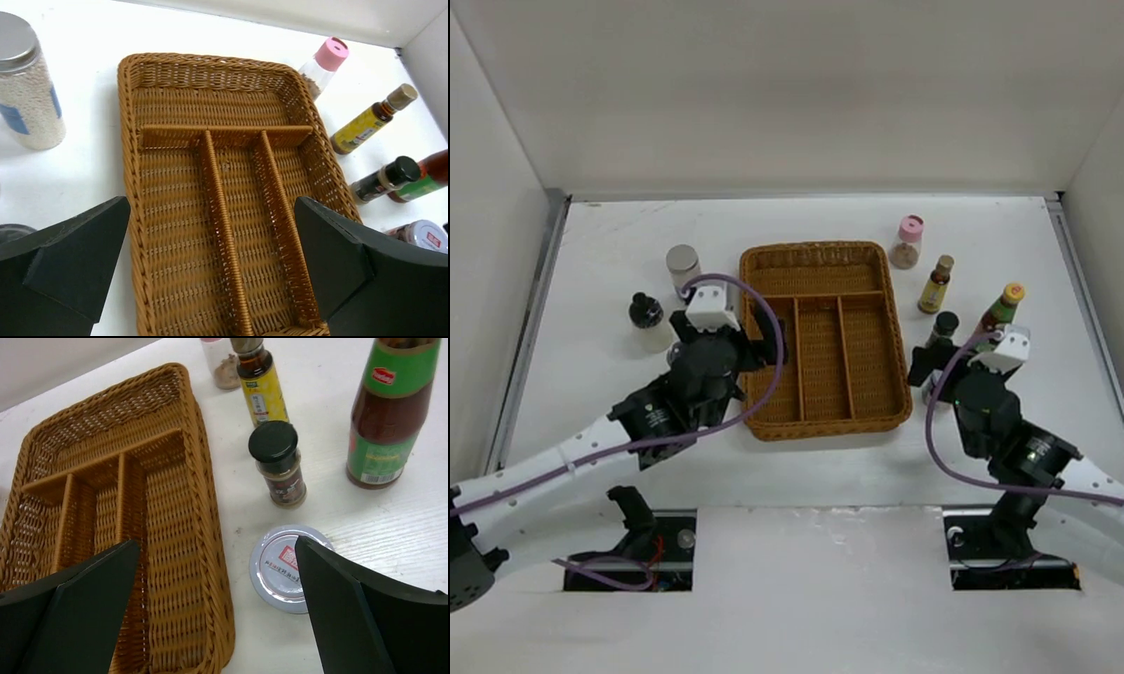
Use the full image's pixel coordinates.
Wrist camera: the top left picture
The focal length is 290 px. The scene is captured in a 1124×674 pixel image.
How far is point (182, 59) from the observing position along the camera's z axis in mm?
414

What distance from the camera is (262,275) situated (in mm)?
362

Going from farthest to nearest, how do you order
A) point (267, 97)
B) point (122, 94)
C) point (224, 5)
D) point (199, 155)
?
point (224, 5), point (267, 97), point (199, 155), point (122, 94)

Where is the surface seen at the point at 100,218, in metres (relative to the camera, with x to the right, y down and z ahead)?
(-0.051, 0.021, 0.116)

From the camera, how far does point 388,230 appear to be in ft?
1.414

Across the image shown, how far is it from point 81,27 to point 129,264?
1.265 ft

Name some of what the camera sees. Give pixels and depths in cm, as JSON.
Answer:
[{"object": "tray", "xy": [211, 62], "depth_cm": 43.1}]

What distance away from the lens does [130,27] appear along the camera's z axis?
19.41 inches

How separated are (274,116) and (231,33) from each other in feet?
0.691

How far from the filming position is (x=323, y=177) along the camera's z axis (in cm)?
42.5

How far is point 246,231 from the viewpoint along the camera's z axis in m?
0.383

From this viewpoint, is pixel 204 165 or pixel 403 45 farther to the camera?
pixel 403 45

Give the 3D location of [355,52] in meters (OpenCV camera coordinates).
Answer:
(0.317, -0.277, 0.686)

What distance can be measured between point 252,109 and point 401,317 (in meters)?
0.437

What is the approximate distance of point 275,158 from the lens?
451 millimetres

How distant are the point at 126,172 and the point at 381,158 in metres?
0.475

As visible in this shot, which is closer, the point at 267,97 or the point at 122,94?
the point at 122,94

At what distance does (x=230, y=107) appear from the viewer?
18.46 inches
